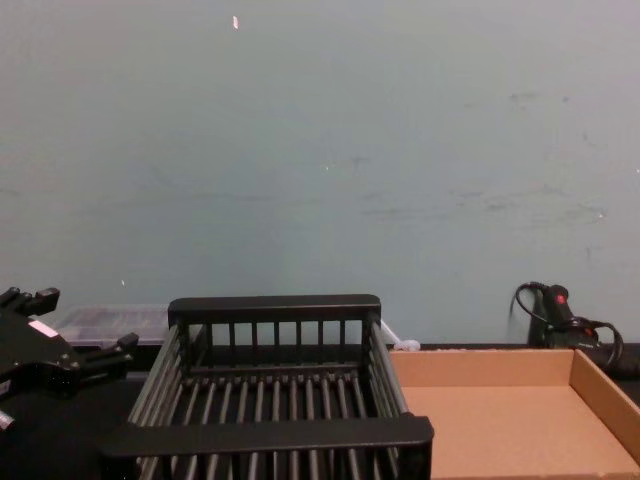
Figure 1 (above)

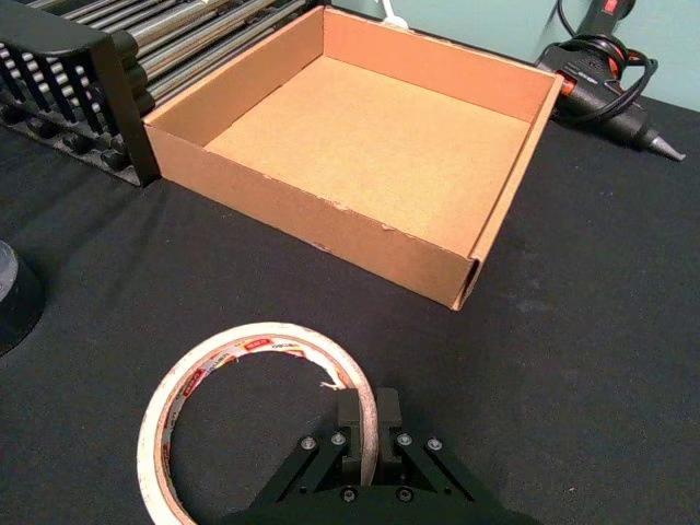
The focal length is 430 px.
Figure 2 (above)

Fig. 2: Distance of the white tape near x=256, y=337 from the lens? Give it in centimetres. The distance from the camera to the white tape near x=256, y=337 comes out to 19.3cm.
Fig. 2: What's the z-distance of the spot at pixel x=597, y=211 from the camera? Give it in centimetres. The depth at the spot at pixel x=597, y=211 is 27.2cm.
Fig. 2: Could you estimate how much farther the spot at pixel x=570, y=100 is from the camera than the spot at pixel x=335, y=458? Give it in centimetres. Along the optical axis, the spot at pixel x=570, y=100 lies beyond the spot at pixel x=335, y=458 by 16.9cm.
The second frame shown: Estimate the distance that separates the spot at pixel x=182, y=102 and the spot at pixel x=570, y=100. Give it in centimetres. The spot at pixel x=182, y=102 and the spot at pixel x=570, y=100 are 27.0cm apart.
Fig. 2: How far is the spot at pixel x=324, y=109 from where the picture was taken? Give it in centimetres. The spot at pixel x=324, y=109 sits 32.5cm from the camera.
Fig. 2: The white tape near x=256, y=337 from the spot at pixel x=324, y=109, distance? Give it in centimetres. The direct distance between the white tape near x=256, y=337 and the spot at pixel x=324, y=109 works out to 20.2cm.
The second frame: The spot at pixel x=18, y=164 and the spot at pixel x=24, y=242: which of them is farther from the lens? Checking the spot at pixel x=18, y=164 against the spot at pixel x=24, y=242, the farther from the camera turns out to be the spot at pixel x=18, y=164.
